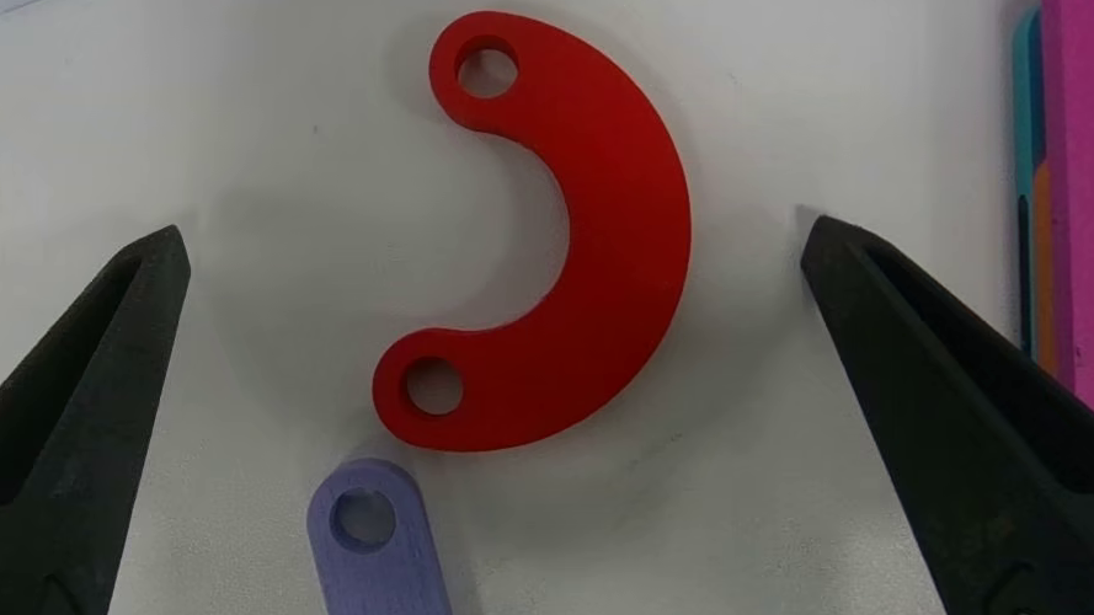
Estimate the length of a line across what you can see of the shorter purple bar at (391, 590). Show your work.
Real size ≈ 1.8 cm
Opposite edges: (326, 607), (442, 578)
Size in the image = √((442 - 326)² + (607 - 578)²) = 120 px
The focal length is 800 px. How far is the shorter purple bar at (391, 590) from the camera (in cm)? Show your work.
Distance from the camera = focal length · real size / size in the image = 800 · 1.8 / 120 = 12.0 cm
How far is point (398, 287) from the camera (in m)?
0.130
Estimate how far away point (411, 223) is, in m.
0.131
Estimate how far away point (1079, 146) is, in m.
0.114
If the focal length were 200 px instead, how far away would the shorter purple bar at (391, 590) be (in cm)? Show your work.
Distance from the camera = focal length · real size / size in the image = 200 · 1.8 / 120 = 3.0 cm
